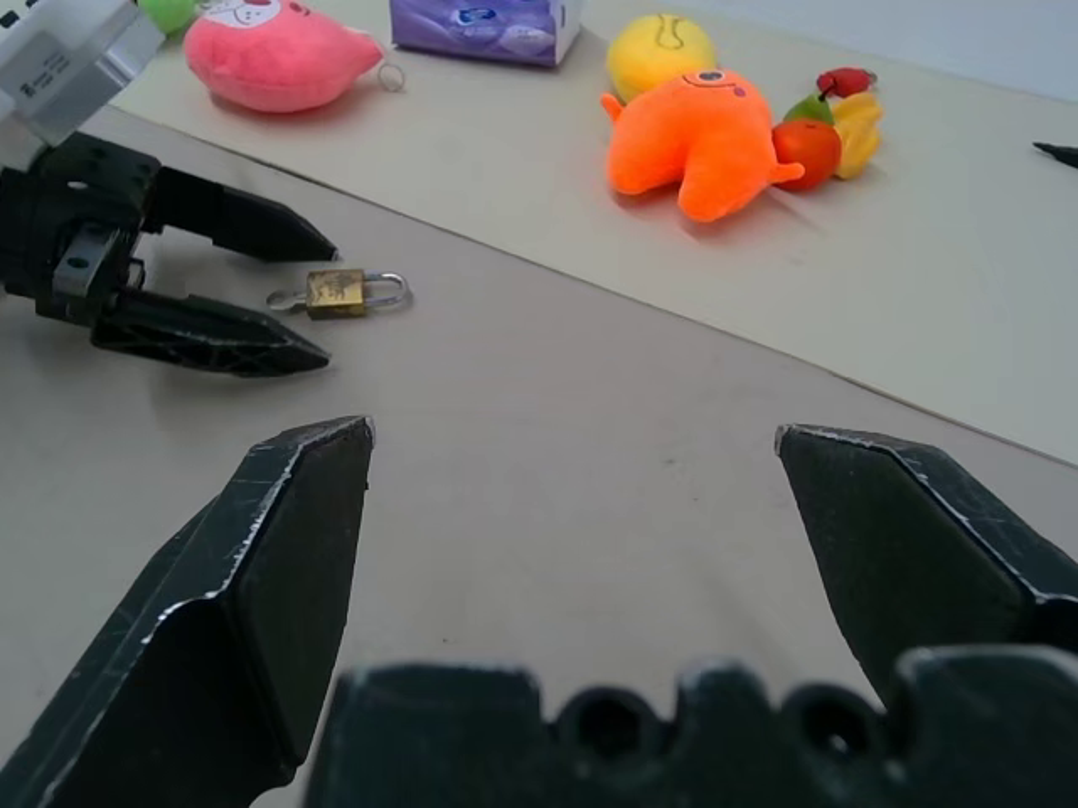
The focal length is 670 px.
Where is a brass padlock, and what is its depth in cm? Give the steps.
Pixel: (339, 293)
Endpoints: (273, 294), (410, 294)
Span in pixels = 410 - 273 = 137 px
Real span ≈ 5.8 cm
Distance = focal length * real span / span in pixels = 670 * 5.8 / 137 = 28.4 cm
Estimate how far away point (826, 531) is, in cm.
8.9
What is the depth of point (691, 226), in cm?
34.2
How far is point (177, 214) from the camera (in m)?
0.278
